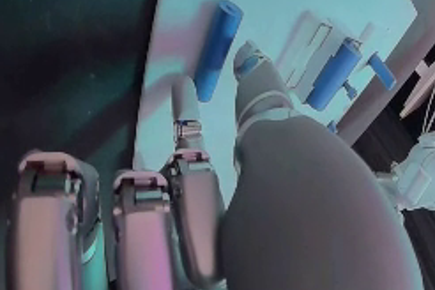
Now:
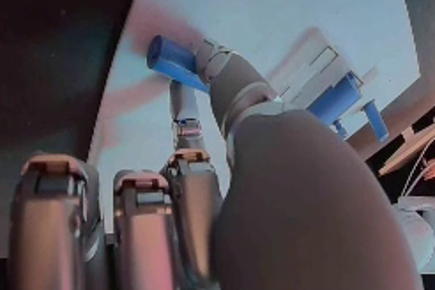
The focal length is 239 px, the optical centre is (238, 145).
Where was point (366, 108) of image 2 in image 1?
[371, 62]
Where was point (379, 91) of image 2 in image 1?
[379, 42]
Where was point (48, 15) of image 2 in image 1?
[79, 81]
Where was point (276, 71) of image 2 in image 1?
[281, 58]
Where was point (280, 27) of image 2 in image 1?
[275, 22]
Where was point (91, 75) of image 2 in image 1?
[123, 116]
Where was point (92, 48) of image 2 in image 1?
[121, 95]
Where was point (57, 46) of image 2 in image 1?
[91, 103]
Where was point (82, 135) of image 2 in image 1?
[123, 168]
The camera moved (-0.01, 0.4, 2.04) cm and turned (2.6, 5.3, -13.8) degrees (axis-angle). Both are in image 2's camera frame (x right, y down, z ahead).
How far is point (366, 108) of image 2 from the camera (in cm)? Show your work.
Same point in image 1: (371, 62)
Lens distortion: too large to triangulate
Depth by eye ~ 27.4 cm
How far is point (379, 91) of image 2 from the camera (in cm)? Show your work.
Same point in image 1: (379, 42)
Lens distortion: too large to triangulate
Depth by eye ~ 27.2 cm
